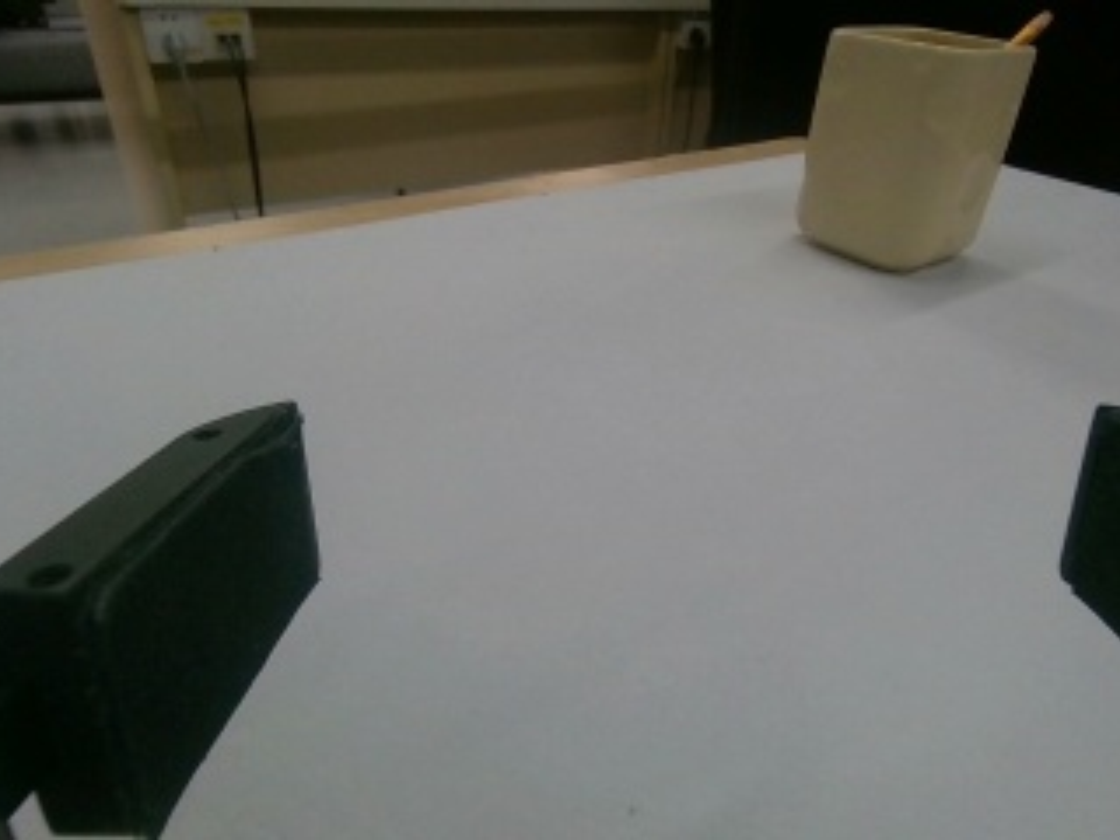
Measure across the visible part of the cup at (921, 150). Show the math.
True span ≈ 9.8 cm
Opposite edges: (813, 126), (998, 167)
Span in pixels = √((998 - 813)² + (167 - 126)²) = 189 px
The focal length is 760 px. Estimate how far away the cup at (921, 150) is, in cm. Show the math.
Depth = focal length × true span / span in pixels = 760 × 9.8 / 189 = 39.4 cm
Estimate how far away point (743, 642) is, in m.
0.19
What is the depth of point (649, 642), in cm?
19.0
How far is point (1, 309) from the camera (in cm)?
30.9
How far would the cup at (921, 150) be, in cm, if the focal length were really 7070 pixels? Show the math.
Depth = focal length × true span / span in pixels = 7070 × 9.8 / 189 = 366.6 cm
